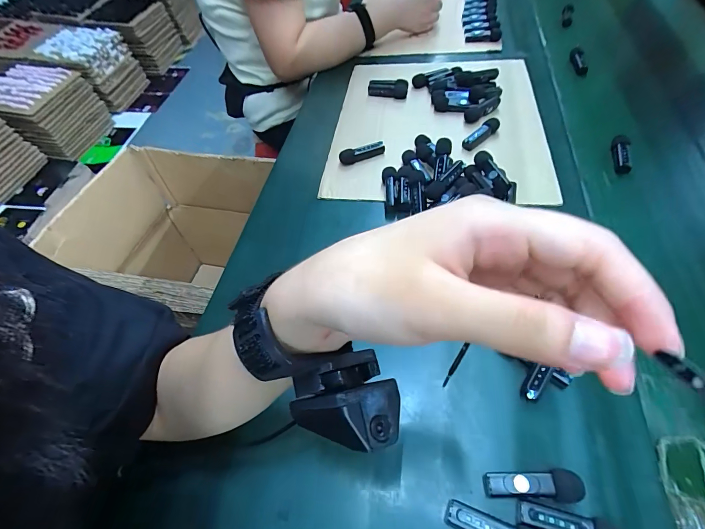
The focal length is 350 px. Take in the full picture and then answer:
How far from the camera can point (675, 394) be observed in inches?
11.58

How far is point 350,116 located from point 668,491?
1.895 ft

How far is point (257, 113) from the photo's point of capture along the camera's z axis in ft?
2.82

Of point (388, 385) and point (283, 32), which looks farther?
point (283, 32)

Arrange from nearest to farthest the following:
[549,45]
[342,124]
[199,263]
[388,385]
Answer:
[388,385]
[342,124]
[549,45]
[199,263]

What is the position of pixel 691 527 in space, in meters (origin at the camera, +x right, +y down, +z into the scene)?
(0.235, 0.182, 0.242)

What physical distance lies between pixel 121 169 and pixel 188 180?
0.14 metres

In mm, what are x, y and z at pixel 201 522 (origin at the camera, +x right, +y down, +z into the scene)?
(-116, 198, 269)

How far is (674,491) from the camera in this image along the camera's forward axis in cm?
25.6

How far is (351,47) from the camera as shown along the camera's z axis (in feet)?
2.27

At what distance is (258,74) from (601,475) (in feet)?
2.88

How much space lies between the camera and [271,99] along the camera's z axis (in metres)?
0.82

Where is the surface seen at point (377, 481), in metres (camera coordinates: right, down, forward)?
(0.020, 0.170, 0.274)

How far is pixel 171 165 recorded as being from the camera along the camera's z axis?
0.72 metres

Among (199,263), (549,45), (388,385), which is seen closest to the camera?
(388,385)

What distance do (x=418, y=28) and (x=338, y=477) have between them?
0.78m

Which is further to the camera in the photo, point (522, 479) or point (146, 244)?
point (146, 244)

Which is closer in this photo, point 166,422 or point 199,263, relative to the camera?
point 166,422

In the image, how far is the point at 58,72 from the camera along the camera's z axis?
1.80 m

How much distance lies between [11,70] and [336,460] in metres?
2.61

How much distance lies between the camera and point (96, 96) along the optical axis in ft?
6.53

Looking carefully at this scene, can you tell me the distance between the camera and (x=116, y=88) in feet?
6.98

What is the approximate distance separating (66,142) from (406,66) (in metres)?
1.87
